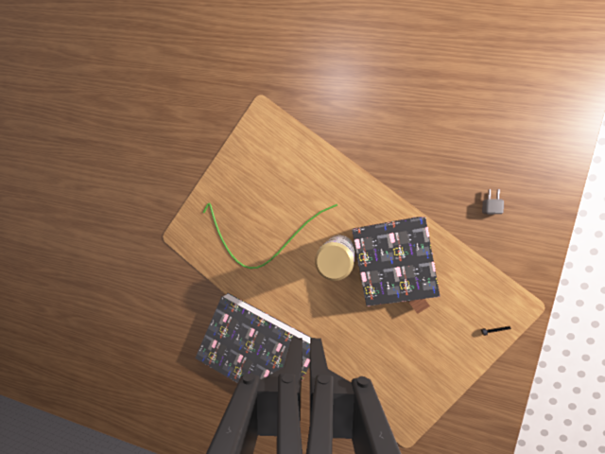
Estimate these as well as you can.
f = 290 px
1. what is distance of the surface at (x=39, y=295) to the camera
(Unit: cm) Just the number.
66.0
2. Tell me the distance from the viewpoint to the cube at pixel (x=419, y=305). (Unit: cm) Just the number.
48.1
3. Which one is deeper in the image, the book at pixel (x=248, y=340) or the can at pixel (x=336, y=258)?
book
